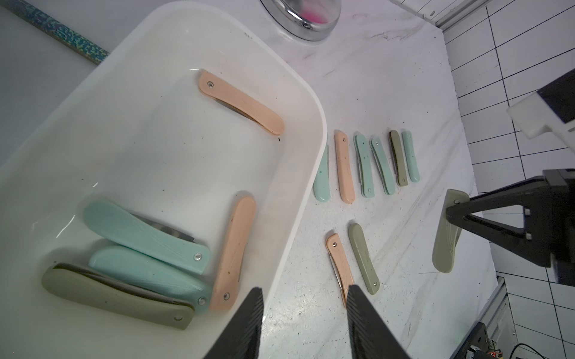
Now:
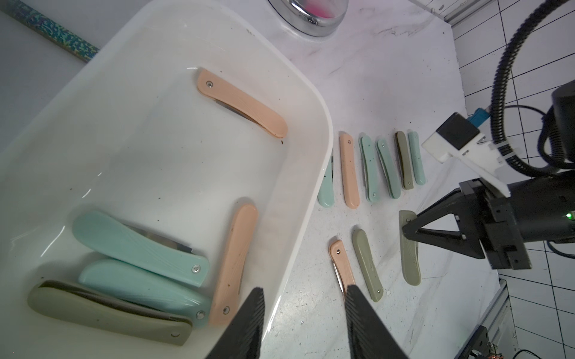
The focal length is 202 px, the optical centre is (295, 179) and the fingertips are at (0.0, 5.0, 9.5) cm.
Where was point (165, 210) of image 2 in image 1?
[169, 202]
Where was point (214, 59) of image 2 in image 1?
[214, 61]
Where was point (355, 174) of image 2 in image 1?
[350, 171]
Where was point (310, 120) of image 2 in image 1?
[305, 118]
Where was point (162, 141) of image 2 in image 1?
[166, 137]
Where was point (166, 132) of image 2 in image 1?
[170, 129]
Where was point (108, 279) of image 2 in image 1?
[116, 264]
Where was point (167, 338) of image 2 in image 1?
[170, 321]
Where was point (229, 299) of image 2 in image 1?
[229, 285]
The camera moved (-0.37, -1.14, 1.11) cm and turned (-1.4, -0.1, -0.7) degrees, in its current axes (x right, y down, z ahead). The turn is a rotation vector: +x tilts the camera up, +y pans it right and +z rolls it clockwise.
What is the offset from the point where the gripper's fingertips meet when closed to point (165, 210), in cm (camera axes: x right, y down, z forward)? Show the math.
Match in image 1: (169, 202)
Lens distortion: small
With the camera's turn undone = (169, 202) rotated by (1.4, 0.1, 0.7) degrees = (170, 195)
Disparity in y = 195 - 210 = -15 px
Pixels from centre = 195 - 179 = 16 px
Depth = (focal length * move down - pixels from centre * move ahead) / disparity = (202 * (-1.14) - 16 * 1.11) / (-15) = (-230.28 - 17.76) / (-15) = -248.04 / (-15) = 16.5 cm
Right of the camera ~ -10.7 cm
Down from the camera ~ 2.4 cm
From the fingertips = (right, down, depth) - fingertips = (-10.7, 2.4, 16.5) - (0.0, 5.0, 9.5) = (-10.7, -2.6, 7.0) cm
Is that point where the fingertips would close? no
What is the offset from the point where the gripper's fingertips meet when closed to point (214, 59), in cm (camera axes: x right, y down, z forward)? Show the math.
Match in image 1: (214, 61)
Lens distortion: small
With the camera's turn undone = (214, 61) rotated by (1.4, 0.1, 0.7) degrees = (215, 53)
Disparity in y = 53 - 59 = -6 px, too small to triangulate
Estimated depth ~ 18.0 cm
Right of the camera ~ -7.3 cm
Down from the camera ~ -10.1 cm
From the fingertips = (right, down, depth) - fingertips = (-7.3, -10.1, 18.0) - (0.0, 5.0, 9.5) = (-7.3, -15.1, 8.5) cm
Is that point where the fingertips would close? no
